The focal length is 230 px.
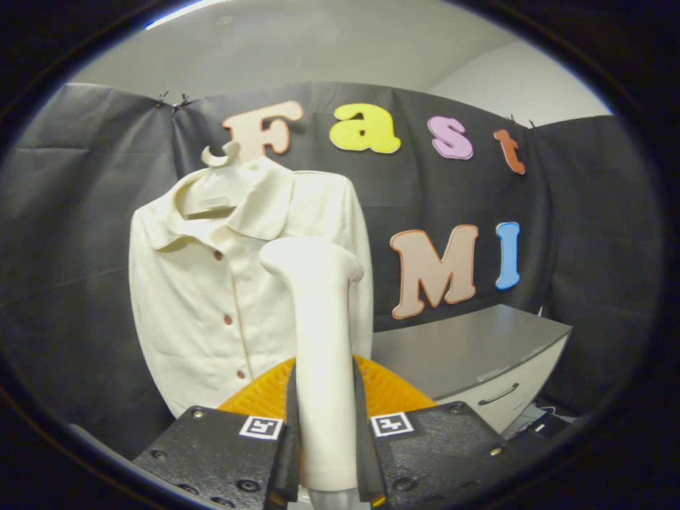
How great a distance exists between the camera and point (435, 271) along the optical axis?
0.71 m

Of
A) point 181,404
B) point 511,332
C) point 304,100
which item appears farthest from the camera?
point 304,100

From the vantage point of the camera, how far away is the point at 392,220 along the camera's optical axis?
0.68 meters

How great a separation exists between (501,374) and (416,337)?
0.842 feet

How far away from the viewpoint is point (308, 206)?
0.31 metres

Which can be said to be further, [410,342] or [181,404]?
[410,342]

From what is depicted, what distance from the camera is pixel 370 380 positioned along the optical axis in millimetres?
99

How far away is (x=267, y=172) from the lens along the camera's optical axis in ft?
0.98

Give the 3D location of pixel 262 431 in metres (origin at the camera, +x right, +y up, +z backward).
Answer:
(-0.025, -0.066, -0.051)

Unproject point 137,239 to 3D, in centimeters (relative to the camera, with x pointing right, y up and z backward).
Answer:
(-33.7, 3.4, -27.7)

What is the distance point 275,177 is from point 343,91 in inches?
25.57

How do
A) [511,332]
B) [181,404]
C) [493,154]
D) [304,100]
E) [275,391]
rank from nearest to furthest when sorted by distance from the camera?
[275,391] → [181,404] → [511,332] → [304,100] → [493,154]

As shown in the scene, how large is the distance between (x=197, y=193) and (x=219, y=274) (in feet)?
0.50

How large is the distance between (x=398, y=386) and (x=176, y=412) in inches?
18.15

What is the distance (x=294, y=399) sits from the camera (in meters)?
0.08

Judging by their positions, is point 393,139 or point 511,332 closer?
point 511,332

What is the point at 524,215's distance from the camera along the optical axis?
76.7 centimetres

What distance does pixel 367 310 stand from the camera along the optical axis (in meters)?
0.33

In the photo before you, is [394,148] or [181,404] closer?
[181,404]

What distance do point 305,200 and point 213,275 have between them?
6.88 inches

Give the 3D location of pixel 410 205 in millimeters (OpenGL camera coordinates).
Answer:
(219, 176, -683)

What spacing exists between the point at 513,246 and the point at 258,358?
98.1cm

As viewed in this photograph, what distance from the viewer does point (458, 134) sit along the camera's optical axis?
70.3 centimetres
